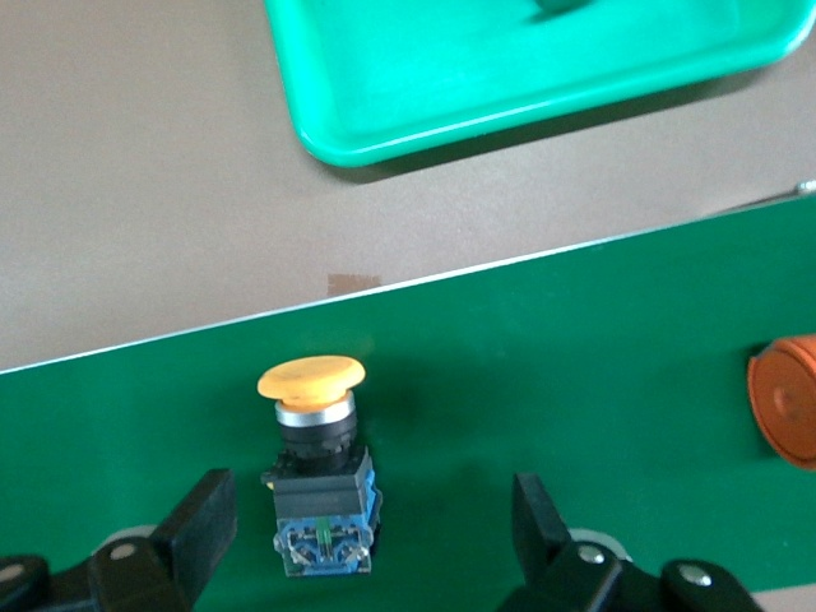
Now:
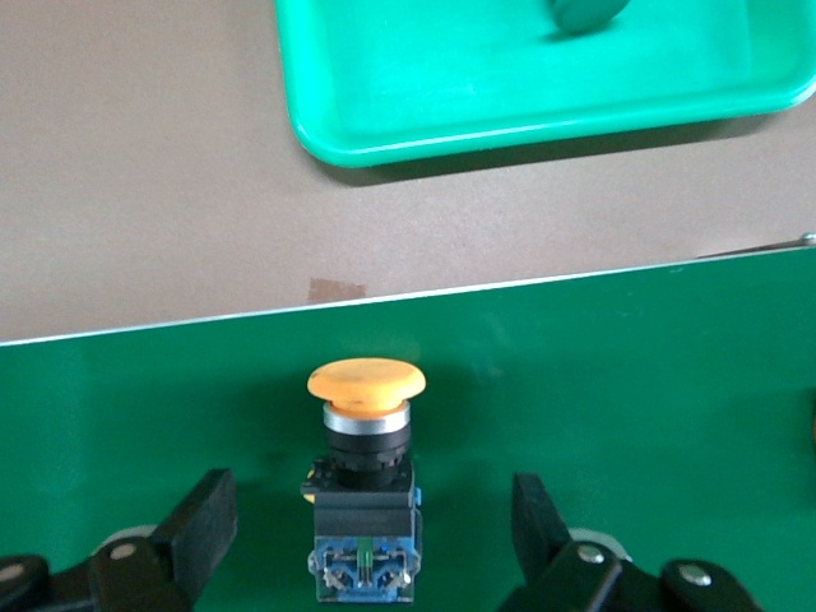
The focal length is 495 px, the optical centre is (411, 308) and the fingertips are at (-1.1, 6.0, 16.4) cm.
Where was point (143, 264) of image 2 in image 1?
[175, 277]
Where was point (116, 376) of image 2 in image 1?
[160, 379]
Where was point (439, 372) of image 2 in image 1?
[443, 355]
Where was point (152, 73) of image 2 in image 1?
[163, 98]
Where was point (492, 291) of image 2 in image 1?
[494, 269]
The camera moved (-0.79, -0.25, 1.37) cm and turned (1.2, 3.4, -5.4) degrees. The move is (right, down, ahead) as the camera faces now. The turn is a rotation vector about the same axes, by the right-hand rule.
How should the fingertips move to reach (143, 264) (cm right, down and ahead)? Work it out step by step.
Match in image 1: (175, 277)
Lens distortion: small
With the camera's turn undone = (175, 277) rotated by (-1.2, -3.4, 5.4) degrees = (142, 262)
Disparity in y = 262 − 264 = -2 px, too small to triangulate
Depth ≈ 25.6 cm
Right of the camera = (x − centre x) × depth ÷ focal length = (143 − 411) × 25.6 ÷ 495 = -13.9 cm
Down from the camera = (y − centre y) × depth ÷ focal length = (264 − 308) × 25.6 ÷ 495 = -2.3 cm
From the fingertips = (right, down, depth) − fingertips = (-13.9, -2.3, 25.6) − (-1.1, 6.0, 16.4) = (-12.8, -8.3, 9.2) cm
Between the fingers? no
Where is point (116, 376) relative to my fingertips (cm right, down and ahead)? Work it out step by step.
Match in image 1: (160, 379)
Lens distortion: small, but there's too little parallax to triangulate reliably
Depth ≈ 18.6 cm
Right of the camera = (x − centre x) × depth ÷ focal length = (116 − 411) × 18.6 ÷ 495 = -11.1 cm
Down from the camera = (y − centre y) × depth ÷ focal length = (376 − 308) × 18.6 ÷ 495 = 2.6 cm
From the fingertips = (right, down, depth) − fingertips = (-11.1, 2.6, 18.6) − (-1.1, 6.0, 16.4) = (-10.0, -3.4, 2.2) cm
Between the fingers? no
